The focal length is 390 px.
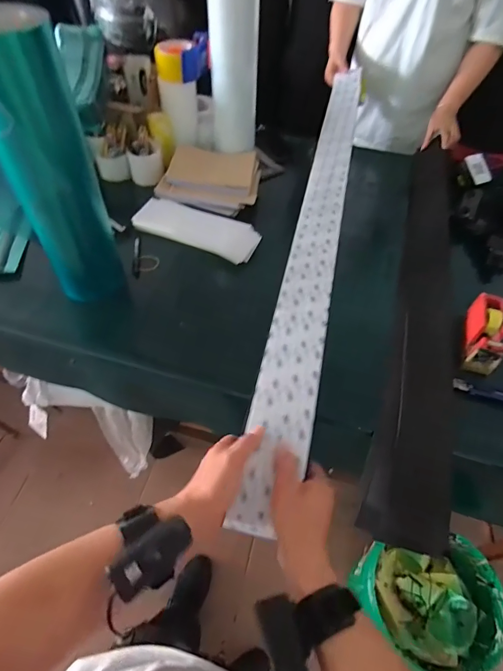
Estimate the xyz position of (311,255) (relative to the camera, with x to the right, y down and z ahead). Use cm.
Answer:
(10.3, -13.6, 66.6)

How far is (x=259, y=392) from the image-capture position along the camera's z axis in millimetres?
502

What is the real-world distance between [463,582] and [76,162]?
1.25m

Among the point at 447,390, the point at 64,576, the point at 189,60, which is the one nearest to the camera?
the point at 64,576

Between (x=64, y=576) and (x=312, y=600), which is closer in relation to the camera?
(x=64, y=576)

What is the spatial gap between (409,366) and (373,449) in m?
0.17

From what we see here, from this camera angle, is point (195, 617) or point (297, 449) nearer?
point (297, 449)

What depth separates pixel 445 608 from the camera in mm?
947

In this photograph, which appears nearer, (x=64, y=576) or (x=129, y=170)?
(x=64, y=576)

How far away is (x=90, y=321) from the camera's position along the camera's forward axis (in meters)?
0.78

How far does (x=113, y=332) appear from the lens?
2.542 feet

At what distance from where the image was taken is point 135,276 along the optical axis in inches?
33.53

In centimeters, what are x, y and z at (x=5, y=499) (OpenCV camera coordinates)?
(-81.3, 54.1, 129.0)

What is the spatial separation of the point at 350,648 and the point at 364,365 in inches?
34.92

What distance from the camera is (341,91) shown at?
109.0 centimetres

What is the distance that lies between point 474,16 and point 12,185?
119.0cm

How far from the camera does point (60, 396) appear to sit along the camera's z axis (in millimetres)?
1214

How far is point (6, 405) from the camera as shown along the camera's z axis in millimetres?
1648

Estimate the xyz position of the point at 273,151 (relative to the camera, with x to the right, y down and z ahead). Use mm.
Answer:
(67, -551, 1170)

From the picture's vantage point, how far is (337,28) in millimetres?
1171

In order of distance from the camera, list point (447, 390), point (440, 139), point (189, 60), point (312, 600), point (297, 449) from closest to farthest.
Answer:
1. point (312, 600)
2. point (297, 449)
3. point (447, 390)
4. point (189, 60)
5. point (440, 139)

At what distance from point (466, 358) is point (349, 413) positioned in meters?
0.53

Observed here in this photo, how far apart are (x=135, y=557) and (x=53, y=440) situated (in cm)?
120.6
